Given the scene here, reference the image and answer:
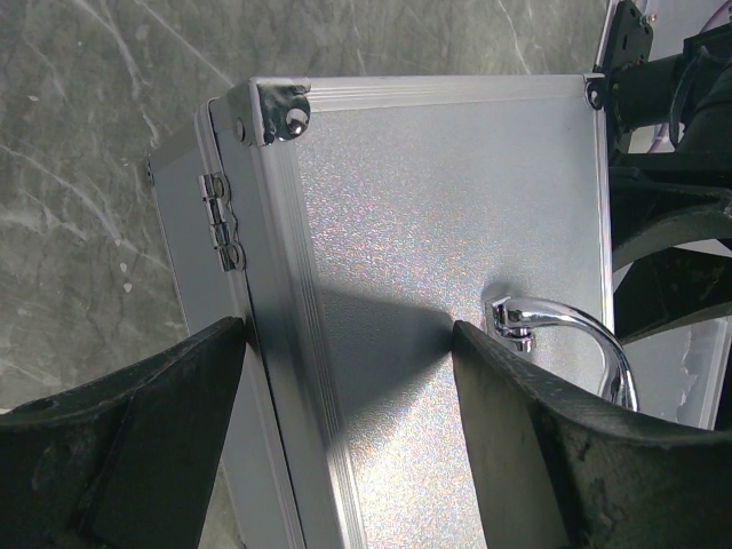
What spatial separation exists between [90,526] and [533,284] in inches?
5.88

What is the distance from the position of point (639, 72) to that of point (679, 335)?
39.3cm

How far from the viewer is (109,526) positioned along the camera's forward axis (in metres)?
0.08

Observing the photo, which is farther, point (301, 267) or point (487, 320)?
point (487, 320)

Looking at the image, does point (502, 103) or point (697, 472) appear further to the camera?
point (502, 103)

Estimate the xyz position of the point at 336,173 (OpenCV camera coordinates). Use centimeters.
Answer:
(-0.7, -2.8, 11.9)

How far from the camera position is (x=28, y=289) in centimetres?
21.2

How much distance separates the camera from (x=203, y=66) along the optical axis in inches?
9.71

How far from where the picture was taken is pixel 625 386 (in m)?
0.17

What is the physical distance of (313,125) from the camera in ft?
0.38

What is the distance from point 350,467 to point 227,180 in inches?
3.60

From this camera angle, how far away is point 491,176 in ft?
0.49

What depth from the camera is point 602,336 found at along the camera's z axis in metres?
0.16

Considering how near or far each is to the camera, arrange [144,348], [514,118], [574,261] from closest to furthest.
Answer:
[514,118] < [574,261] < [144,348]

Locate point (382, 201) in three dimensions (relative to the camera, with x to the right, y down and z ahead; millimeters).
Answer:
(5, -21, 127)

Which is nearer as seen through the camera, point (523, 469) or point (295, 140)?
point (523, 469)

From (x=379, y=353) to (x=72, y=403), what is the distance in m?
0.08

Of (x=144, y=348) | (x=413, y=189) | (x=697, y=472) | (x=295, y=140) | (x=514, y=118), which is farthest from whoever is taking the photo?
(x=144, y=348)

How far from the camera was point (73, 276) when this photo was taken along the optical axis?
222 mm

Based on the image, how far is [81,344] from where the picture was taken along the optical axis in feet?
0.74

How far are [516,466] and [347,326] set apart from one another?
5.4 centimetres

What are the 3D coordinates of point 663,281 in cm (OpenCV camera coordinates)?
(17.5, 0.3, 25.9)

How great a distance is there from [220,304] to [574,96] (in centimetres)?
15.4
